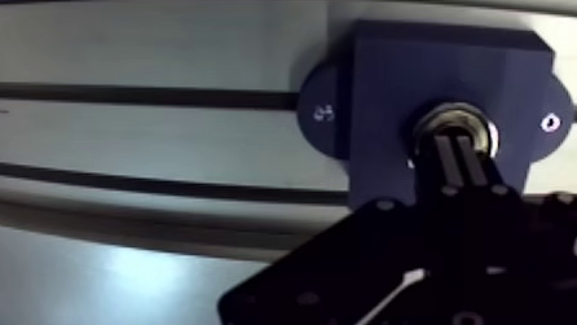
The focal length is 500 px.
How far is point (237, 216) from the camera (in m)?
0.241
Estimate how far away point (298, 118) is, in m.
0.202
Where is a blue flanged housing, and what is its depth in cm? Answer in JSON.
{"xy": [387, 80], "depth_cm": 17.9}
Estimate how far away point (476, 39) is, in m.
0.180
